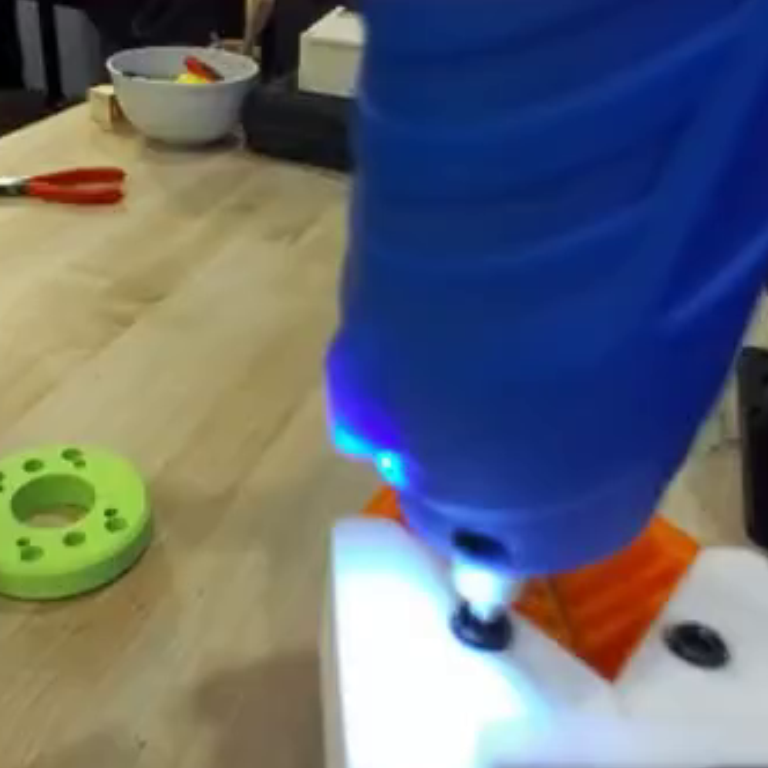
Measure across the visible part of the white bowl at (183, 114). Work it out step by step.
Real size ~ 12.2 cm
Edges: (119, 96), (244, 96)
Size in the image = 244 - 119 = 125 px
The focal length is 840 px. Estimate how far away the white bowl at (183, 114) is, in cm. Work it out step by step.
Distance = focal length * real size / size in the image = 840 * 12.2 / 125 = 82.0 cm
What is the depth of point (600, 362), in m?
0.08
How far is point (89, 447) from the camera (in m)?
0.45
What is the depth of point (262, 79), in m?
0.86
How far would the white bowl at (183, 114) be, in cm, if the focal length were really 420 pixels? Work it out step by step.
Distance = focal length * real size / size in the image = 420 * 12.2 / 125 = 41.0 cm
